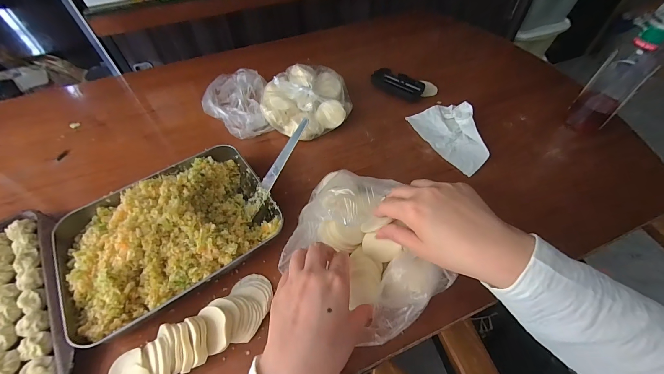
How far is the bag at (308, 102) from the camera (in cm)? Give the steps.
Edge pixels: (260, 104), (352, 104)
Physical size ≈ 17.1 cm
Size in the image = 352 − 260 = 92 px
Focal length ≈ 280 px
Distance = focal length × physical size / size in the image = 280 × 17.1 / 92 = 52.0 cm
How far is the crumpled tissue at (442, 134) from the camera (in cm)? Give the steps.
Edge pixels: (427, 108), (483, 164)
Physical size ≈ 13.9 cm
Size in the image = √((483 − 427)² + (164 − 108)²) = 79 px
Distance = focal length × physical size / size in the image = 280 × 13.9 / 79 = 49.3 cm
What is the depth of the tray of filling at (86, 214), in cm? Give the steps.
Edge pixels: (57, 288), (259, 186)
Physical size ≈ 29.2 cm
Size in the image = √((259 − 57)² + (288 − 186)²) = 226 px
Distance = focal length × physical size / size in the image = 280 × 29.2 / 226 = 36.2 cm
